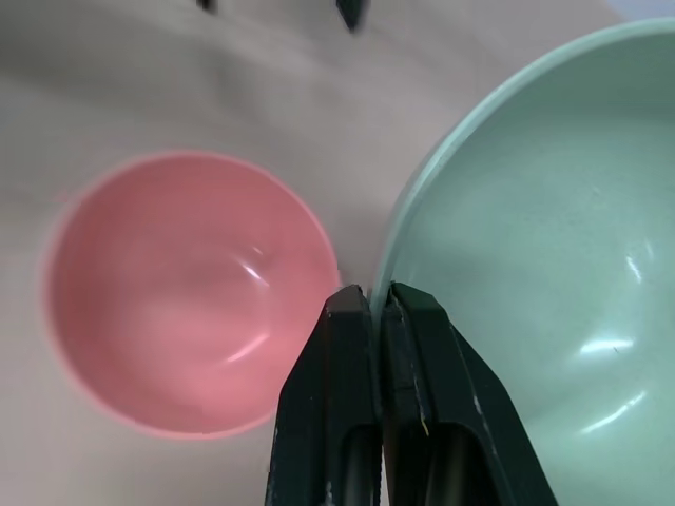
Query: What's the camera's distance to the spot at (215, 358) (inches)? Reply in plain English.
Result: It's roughly 8.9 inches from the lens.
Query: Can you tell how far the spot at (578, 208) is from the camera (inches)? Reply in plain English.
Result: 4.9 inches or so.
Query: Has the spot at (214, 35) got more than 20 inches of space between it and the camera?
Result: no
